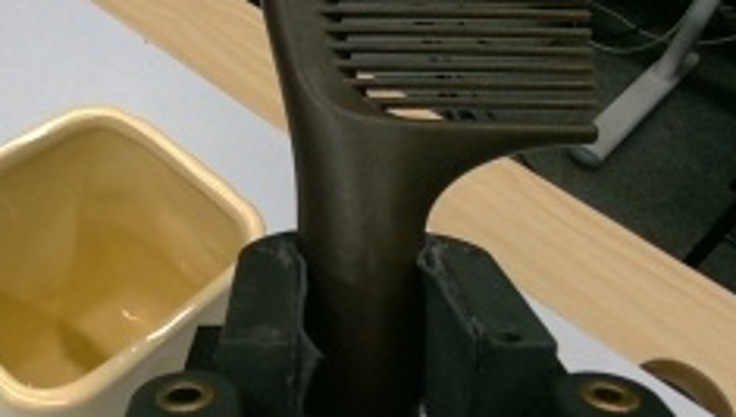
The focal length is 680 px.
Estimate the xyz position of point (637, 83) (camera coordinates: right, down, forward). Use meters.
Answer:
(0.565, -0.263, 1.517)

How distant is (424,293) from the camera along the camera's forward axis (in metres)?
0.093

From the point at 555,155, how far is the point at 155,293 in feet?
3.984

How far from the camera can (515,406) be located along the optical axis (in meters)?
0.074

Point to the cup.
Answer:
(64, 264)

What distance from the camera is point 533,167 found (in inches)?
53.07

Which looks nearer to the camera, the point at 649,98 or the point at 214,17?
the point at 214,17

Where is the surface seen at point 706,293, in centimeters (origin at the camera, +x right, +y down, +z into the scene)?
(17.5, 4.5, 37.0)

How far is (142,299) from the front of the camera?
0.856ft

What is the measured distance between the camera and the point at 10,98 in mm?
354

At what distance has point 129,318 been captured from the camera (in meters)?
0.265

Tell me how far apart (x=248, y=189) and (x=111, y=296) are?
99 mm

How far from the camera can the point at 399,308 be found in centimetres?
9.2

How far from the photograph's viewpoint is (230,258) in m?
0.203

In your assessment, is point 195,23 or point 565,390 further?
point 195,23

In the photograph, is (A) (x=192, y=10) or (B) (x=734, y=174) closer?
(A) (x=192, y=10)

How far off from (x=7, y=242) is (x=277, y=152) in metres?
0.171

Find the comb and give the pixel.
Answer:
(377,111)
